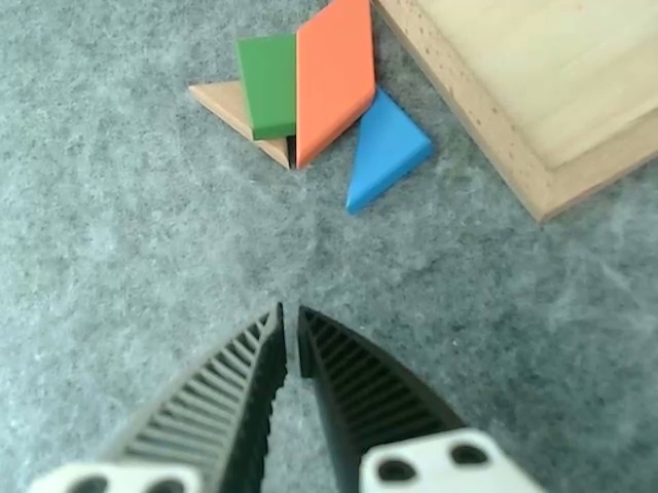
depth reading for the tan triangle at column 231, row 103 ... 15.4 cm.
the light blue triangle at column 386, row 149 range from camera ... 14.2 cm.
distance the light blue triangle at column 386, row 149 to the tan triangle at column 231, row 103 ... 5.3 cm.
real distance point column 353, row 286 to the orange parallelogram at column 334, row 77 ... 6.5 cm.
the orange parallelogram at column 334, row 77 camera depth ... 14.6 cm.
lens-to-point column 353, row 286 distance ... 14.0 cm.
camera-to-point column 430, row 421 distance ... 8.4 cm.
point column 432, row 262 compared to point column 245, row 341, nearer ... Point column 245, row 341.
